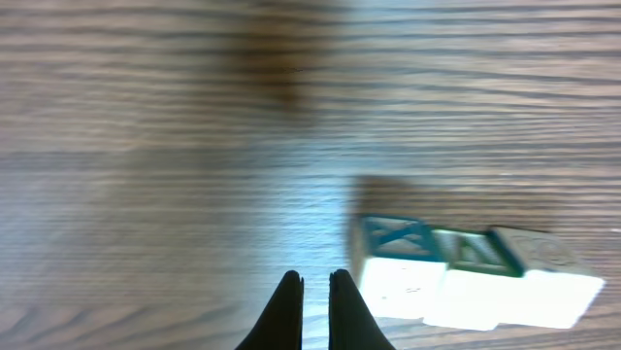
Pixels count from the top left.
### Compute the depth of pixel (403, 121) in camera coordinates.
about 12.3 centimetres

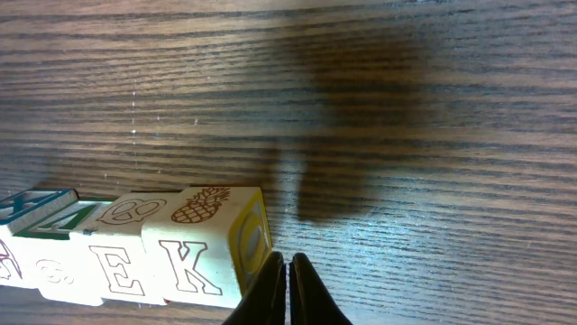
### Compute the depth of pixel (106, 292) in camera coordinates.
about 10.4 centimetres

